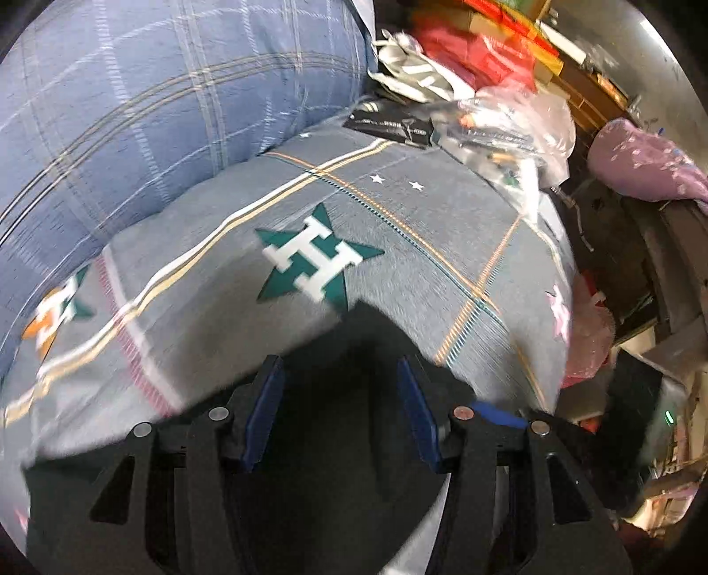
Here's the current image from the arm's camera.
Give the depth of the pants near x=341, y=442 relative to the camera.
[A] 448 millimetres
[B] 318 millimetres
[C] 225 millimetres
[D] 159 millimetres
D
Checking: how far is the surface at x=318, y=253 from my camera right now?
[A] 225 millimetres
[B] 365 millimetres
A
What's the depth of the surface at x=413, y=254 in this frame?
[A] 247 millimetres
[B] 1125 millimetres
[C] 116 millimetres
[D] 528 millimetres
A
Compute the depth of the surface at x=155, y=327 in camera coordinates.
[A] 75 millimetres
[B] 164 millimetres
B
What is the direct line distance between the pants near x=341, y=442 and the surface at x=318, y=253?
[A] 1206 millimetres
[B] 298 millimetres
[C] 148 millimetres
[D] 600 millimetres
C
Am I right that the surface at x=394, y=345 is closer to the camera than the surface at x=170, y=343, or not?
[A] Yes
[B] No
B
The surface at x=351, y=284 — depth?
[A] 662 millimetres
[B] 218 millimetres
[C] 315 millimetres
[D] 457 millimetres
B
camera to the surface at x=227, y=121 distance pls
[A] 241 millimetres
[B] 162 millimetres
A
